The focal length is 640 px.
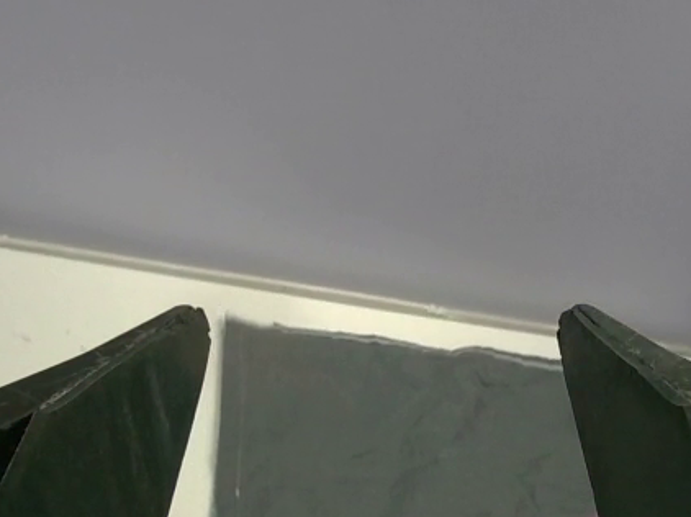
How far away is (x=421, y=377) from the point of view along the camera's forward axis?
0.736 m

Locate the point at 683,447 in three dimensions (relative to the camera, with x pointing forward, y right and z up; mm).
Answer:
(82, 45, -26)

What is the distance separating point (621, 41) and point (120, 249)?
627mm

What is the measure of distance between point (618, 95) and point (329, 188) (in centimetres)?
35.7

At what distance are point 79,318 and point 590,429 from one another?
63.4 centimetres

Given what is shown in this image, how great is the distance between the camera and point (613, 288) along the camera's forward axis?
90.5cm

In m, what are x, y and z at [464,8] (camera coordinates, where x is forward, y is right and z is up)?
(0.646, 0.123, 0.258)

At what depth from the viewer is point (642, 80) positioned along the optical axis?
71.0 cm

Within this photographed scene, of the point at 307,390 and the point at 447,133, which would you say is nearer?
the point at 307,390

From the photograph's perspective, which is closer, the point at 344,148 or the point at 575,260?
the point at 344,148

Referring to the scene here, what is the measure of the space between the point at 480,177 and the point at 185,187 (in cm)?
34.7

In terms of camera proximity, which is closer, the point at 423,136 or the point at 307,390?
the point at 307,390

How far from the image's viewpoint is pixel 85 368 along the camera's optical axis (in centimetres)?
10.8

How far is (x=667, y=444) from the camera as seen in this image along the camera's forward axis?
8.7 cm

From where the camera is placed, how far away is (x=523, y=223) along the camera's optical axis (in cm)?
81.9

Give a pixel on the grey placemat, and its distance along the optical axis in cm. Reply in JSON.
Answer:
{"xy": [372, 463], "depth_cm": 61.9}

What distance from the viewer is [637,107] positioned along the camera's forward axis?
73.1 centimetres

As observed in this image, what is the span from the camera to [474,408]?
2.350 ft
